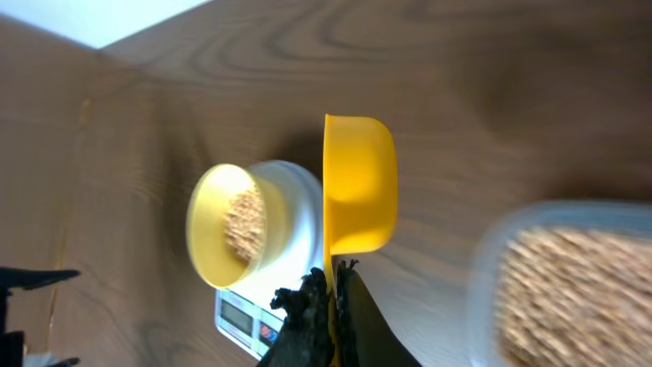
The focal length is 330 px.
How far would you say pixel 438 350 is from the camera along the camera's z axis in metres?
0.264

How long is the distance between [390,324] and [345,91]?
0.763 feet

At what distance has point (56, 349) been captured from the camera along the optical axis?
80.8 centimetres

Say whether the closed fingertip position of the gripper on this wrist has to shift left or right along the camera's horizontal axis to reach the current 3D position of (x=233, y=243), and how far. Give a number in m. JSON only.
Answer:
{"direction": "left", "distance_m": 0.097}

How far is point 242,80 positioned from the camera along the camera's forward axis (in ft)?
1.522

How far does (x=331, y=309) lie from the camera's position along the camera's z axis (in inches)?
3.02

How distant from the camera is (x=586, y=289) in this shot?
17.3 cm

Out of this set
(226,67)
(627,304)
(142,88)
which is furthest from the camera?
(142,88)

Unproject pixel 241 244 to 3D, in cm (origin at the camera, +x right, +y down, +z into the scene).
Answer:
(-8.6, 6.7, 35.3)

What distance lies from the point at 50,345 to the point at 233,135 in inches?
33.01

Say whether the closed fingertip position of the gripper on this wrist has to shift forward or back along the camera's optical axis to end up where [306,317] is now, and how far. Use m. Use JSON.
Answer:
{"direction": "back", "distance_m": 0.022}

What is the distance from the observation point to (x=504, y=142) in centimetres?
25.2

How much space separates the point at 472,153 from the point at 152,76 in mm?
627

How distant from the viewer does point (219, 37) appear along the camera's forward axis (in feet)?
1.683

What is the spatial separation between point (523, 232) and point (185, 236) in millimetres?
462

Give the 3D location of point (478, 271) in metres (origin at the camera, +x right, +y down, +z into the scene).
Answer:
(0.119, 0.069, 0.253)

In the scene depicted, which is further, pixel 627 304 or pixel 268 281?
pixel 268 281

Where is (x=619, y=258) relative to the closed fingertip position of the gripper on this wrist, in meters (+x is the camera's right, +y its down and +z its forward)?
(0.150, 0.004, 0.071)

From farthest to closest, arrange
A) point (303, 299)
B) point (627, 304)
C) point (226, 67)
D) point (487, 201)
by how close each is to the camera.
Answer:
point (226, 67) > point (487, 201) > point (627, 304) > point (303, 299)

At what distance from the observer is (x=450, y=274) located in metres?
0.265

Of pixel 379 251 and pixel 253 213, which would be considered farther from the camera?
pixel 253 213

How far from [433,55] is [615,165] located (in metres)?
0.161

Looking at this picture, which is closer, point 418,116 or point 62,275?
point 418,116

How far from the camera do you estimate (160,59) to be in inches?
25.05

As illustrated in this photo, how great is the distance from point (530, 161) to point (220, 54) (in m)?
0.446

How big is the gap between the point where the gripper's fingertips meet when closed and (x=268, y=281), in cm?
26.6

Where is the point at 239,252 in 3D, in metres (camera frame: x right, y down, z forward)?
(-0.089, 0.076, 0.354)
